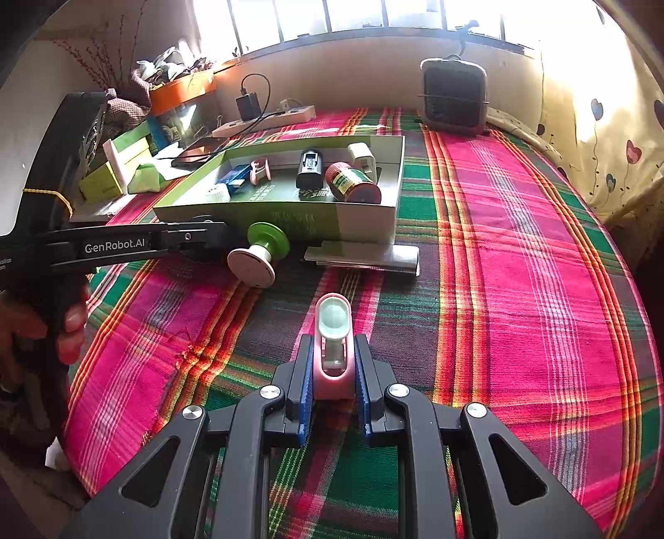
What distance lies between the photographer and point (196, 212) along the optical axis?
0.652 feet

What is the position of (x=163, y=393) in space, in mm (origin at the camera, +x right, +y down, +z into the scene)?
(-103, 71, 122)

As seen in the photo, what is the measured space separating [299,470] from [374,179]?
0.760 feet

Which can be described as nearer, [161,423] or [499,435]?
[499,435]

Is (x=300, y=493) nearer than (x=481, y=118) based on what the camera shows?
Yes

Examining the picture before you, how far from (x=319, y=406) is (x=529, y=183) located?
12.51 inches

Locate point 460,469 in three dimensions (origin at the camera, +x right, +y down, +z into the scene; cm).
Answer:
(3.9, 5.8, 5.4)

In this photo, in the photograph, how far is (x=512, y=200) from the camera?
0.20 meters

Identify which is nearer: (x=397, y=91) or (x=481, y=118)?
(x=481, y=118)

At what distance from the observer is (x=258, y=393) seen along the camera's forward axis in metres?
0.08

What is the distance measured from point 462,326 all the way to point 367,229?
0.282ft

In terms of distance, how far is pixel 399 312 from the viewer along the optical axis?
141 mm

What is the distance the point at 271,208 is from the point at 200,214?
0.253 ft

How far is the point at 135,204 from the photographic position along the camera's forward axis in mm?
357

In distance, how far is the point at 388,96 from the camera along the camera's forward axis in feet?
1.60

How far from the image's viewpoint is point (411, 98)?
1.553 ft

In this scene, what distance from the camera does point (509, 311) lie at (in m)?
0.13
